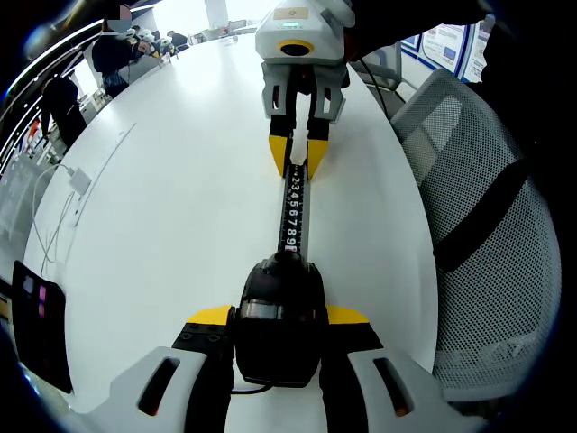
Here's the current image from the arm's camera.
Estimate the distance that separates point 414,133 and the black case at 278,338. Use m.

Around 0.351 metres

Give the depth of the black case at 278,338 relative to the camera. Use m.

Around 0.072 metres

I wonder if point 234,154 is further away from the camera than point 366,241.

Yes

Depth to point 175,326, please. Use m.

Around 0.150 metres

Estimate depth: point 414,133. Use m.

Around 0.249 metres

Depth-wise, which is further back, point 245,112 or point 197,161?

Point 245,112

